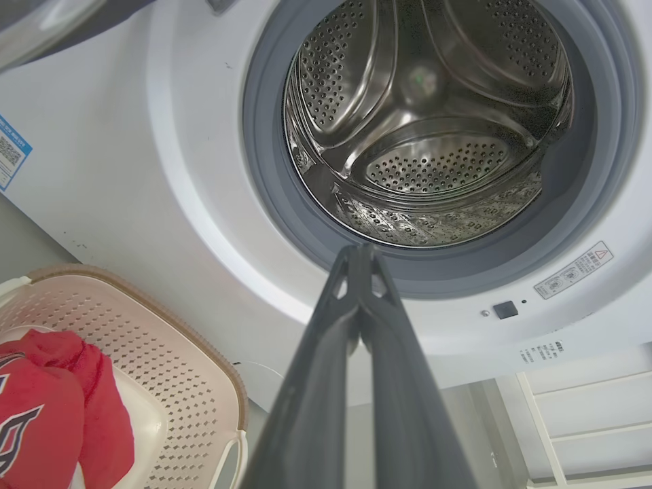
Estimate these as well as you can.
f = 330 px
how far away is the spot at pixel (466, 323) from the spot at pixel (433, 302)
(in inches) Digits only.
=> 2
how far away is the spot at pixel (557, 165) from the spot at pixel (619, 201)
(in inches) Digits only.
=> 3
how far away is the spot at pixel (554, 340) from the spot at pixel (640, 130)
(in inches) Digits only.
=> 9
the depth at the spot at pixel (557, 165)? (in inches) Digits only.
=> 13
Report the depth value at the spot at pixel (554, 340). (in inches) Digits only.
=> 14
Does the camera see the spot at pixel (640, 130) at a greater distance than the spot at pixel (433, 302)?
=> No
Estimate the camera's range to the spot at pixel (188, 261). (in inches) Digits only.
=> 17
